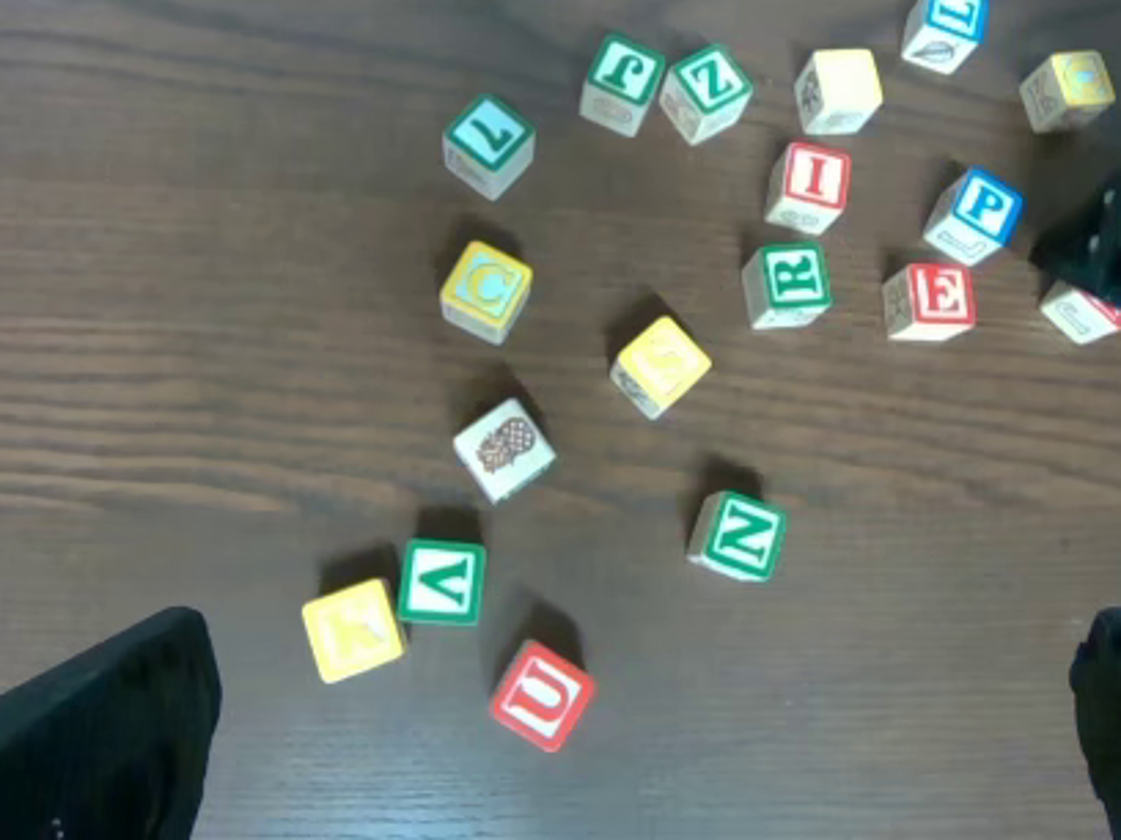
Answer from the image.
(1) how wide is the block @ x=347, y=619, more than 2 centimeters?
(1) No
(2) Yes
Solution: (2)
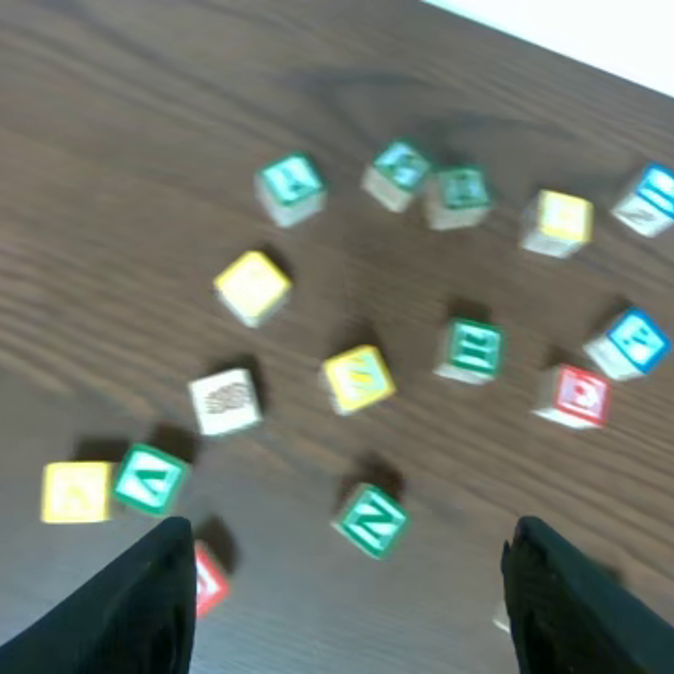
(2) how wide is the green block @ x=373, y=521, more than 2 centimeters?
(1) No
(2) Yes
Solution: (2)
